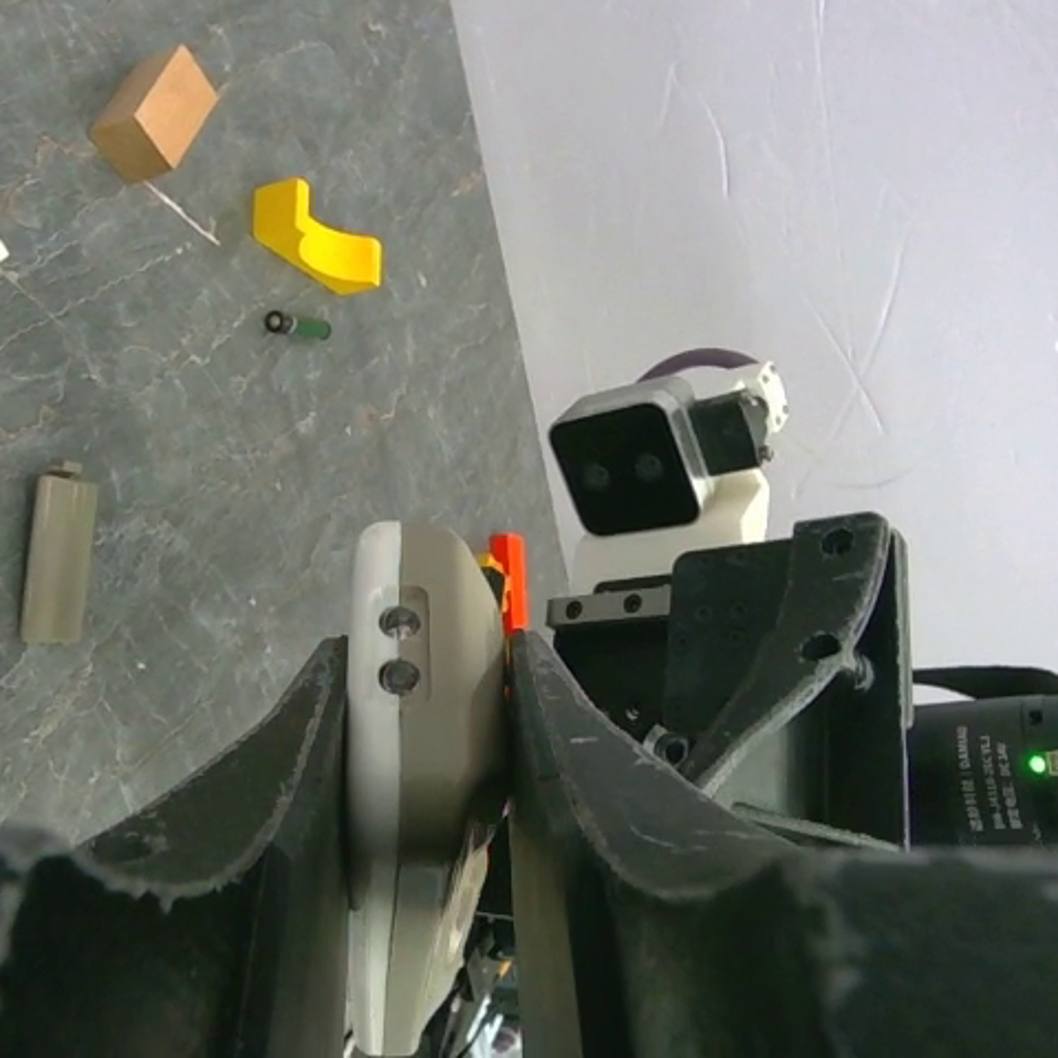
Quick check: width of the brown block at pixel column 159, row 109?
3.2 cm
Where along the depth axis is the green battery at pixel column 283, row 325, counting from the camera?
44.9 cm
